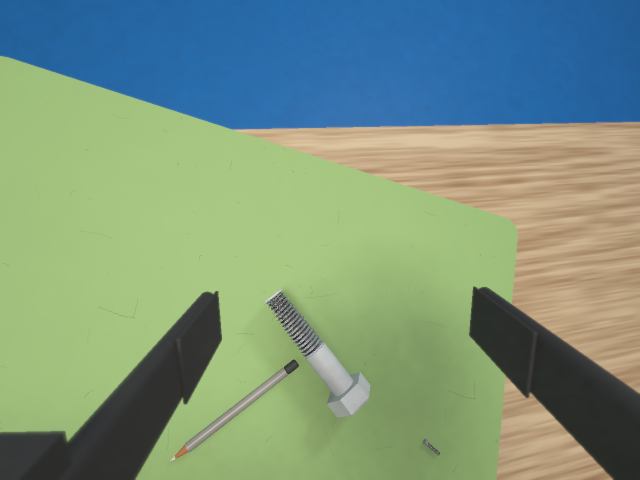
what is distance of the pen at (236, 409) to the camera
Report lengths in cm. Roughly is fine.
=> 26
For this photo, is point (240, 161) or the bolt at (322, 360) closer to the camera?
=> bolt at (322, 360)
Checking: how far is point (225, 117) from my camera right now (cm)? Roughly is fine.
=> 121
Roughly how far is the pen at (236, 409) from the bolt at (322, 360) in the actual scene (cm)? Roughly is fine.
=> 8
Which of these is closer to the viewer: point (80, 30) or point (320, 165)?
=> point (320, 165)
